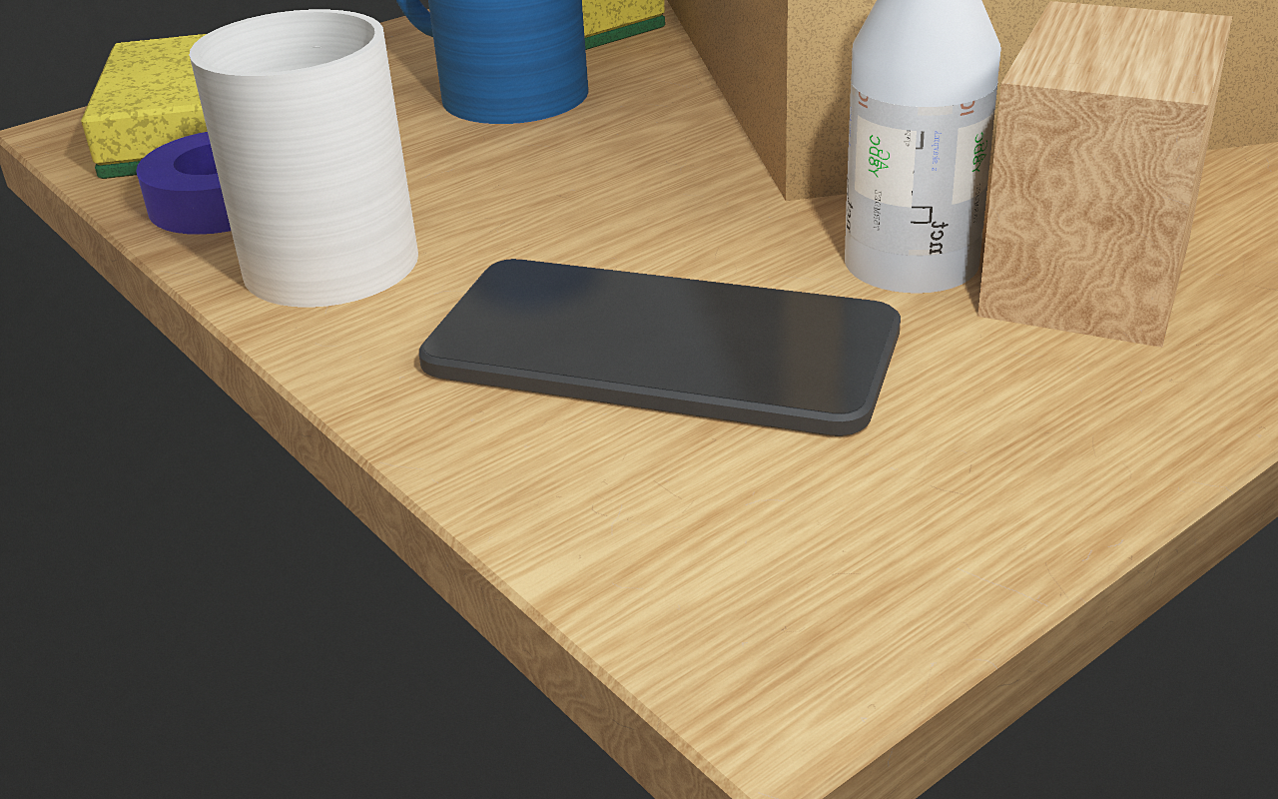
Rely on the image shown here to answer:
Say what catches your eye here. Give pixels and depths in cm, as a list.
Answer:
- block (1100, 169): 42.5 cm

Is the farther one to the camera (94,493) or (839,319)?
(94,493)

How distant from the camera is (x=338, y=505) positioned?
5.948ft

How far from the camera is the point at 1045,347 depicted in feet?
1.484

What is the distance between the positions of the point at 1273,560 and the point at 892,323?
137.3cm

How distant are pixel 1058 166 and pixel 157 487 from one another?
5.399ft

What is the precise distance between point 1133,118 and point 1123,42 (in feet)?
0.156

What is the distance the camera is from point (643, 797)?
1390 mm

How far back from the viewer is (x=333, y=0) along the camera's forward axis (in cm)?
360.0

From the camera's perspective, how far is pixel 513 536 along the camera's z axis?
0.385 m

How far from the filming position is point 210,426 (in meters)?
1.981

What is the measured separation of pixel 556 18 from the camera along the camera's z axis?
2.014 feet

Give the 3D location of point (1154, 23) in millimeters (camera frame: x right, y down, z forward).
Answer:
(172, -125, 460)

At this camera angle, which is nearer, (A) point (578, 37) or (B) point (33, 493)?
(A) point (578, 37)

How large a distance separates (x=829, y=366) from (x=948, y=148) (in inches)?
3.39

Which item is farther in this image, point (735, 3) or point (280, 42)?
point (735, 3)

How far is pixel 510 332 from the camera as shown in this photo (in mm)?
461

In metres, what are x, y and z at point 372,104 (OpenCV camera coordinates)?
(-0.091, -0.101, 0.474)
